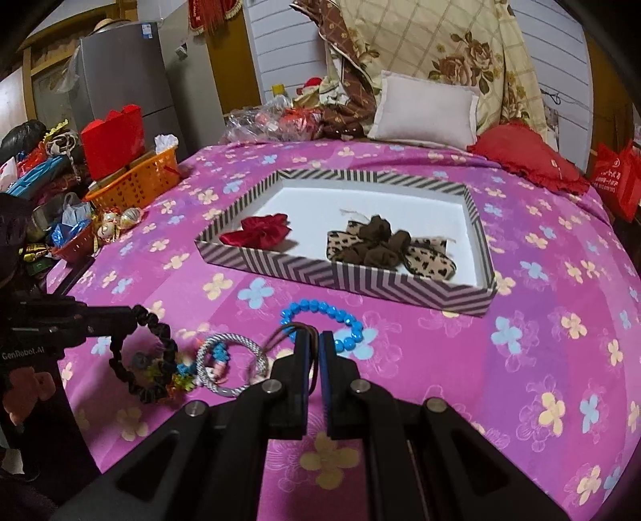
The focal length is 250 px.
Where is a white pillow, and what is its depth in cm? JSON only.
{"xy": [425, 108], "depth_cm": 66.7}
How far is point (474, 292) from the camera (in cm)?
16.6
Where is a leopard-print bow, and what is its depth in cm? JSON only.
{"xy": [387, 247], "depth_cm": 22.4}
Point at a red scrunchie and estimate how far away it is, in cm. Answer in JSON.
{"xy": [259, 235], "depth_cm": 28.0}
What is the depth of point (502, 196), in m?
0.337
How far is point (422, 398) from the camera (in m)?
0.144
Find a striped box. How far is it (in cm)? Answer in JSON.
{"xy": [405, 287], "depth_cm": 19.3}
